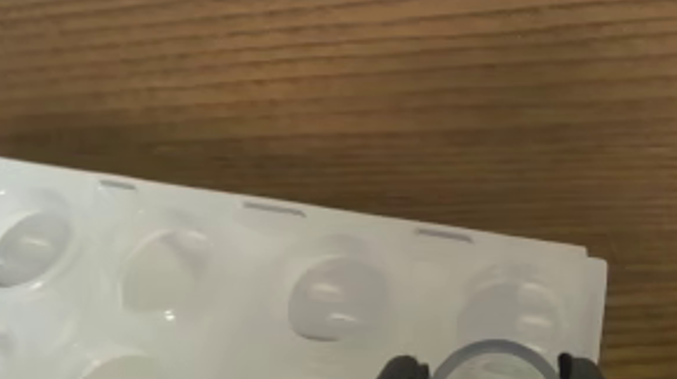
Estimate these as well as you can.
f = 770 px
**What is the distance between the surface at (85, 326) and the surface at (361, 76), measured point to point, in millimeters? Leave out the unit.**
143

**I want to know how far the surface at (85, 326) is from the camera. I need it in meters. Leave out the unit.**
0.157

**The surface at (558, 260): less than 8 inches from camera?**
Yes.

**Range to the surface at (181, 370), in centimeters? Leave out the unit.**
15.0

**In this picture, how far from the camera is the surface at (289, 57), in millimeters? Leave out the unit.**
281

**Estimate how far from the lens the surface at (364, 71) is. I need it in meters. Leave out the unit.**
0.273

